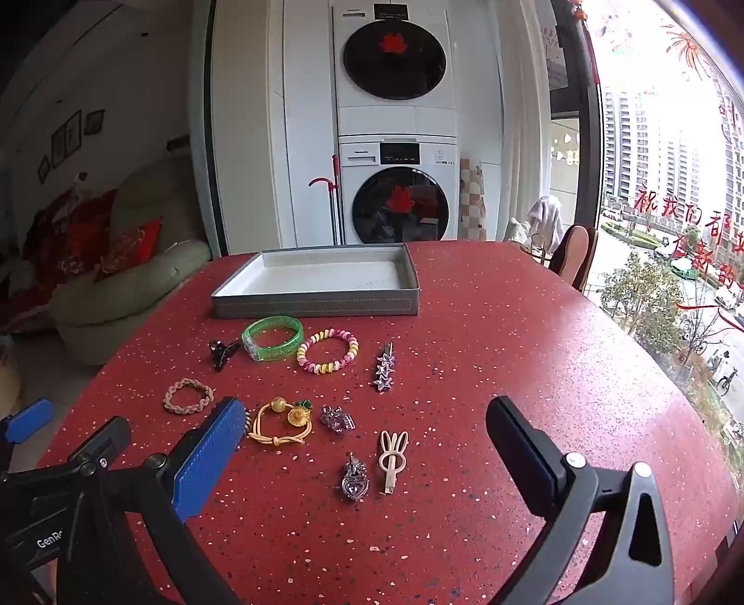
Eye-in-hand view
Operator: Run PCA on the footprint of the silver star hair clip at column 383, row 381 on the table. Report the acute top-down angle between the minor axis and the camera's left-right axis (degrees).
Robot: 10
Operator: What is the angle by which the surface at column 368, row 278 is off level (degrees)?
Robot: 2
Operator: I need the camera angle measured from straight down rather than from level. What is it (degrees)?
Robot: 62
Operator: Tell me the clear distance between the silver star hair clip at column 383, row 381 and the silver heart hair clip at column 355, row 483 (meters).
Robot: 0.08
